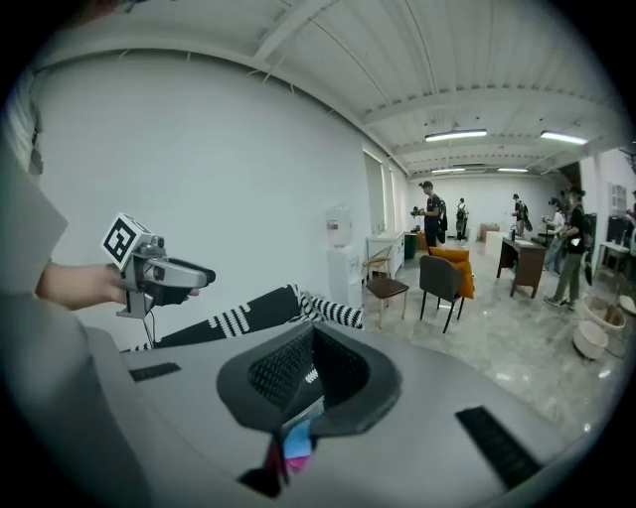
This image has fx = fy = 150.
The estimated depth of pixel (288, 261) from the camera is 139 centimeters.
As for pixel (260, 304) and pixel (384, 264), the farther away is pixel (384, 264).
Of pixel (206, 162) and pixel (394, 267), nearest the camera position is pixel (206, 162).
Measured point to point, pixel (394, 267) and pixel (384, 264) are 29 centimeters apart.
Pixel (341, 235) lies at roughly 167 centimeters from the camera.
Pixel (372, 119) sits 191 centimeters from the camera.
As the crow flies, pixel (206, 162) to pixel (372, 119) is 252 centimeters.
